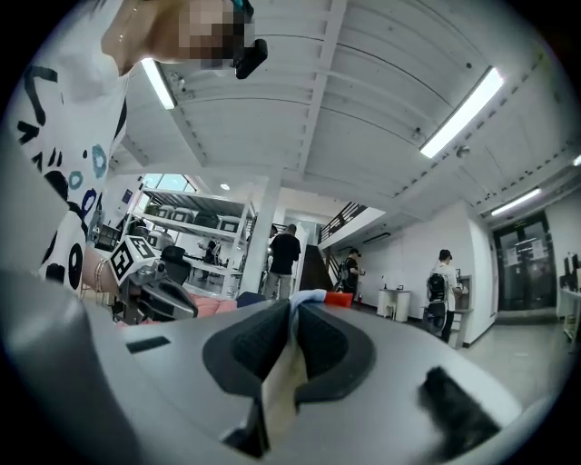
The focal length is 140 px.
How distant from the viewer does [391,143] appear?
1.43 meters

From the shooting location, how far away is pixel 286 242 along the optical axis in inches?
89.50

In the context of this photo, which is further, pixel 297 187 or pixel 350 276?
pixel 350 276

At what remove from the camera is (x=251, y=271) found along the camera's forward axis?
1816 millimetres

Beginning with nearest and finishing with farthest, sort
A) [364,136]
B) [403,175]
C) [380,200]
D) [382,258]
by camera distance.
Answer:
[364,136], [403,175], [380,200], [382,258]

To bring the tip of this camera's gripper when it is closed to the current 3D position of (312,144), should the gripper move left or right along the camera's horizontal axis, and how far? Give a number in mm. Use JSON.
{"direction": "right", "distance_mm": 288}

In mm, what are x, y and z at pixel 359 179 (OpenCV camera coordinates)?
(1208, -983, 2272)

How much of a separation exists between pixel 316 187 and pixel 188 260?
2.21 metres

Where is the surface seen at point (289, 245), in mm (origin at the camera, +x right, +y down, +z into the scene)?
(-74, 207, 2267)

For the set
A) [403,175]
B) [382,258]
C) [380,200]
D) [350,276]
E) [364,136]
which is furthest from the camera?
[382,258]

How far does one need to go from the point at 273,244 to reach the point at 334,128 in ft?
6.38

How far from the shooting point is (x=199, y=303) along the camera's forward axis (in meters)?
0.79

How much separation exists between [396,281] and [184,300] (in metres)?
4.52

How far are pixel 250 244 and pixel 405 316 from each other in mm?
3660

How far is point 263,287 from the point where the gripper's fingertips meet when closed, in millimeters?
2274

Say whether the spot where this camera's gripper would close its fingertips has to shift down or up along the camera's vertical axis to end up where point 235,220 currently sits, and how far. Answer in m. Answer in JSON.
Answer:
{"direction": "up", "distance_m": 0.218}

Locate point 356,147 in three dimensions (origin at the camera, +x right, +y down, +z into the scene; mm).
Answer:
(896, -1225, 1681)

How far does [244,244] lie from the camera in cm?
185.2

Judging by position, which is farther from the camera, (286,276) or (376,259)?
(376,259)

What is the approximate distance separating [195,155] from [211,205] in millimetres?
1135

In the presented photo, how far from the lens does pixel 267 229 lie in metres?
2.01

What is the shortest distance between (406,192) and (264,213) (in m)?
2.65

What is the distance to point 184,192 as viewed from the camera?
1.58m

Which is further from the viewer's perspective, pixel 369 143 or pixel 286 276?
pixel 286 276

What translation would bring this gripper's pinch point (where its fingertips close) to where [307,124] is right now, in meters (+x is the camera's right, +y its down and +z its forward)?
(0.167, -1.320, 1.253)

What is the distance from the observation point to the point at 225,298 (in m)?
1.29

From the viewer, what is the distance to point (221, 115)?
1.45m
